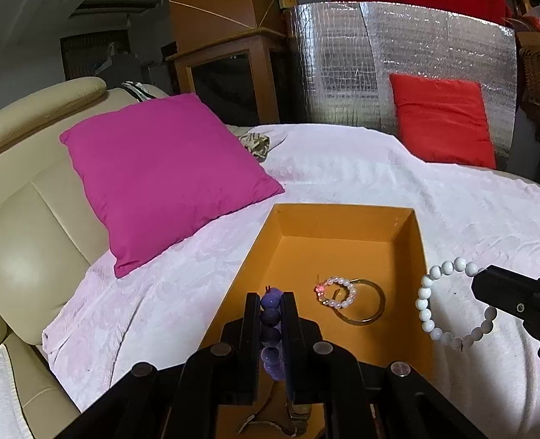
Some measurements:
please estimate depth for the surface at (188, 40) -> Approximately 81.6 cm.
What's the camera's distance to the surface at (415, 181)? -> 49.9 cm.
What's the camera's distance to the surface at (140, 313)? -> I'd say 31.5 cm.
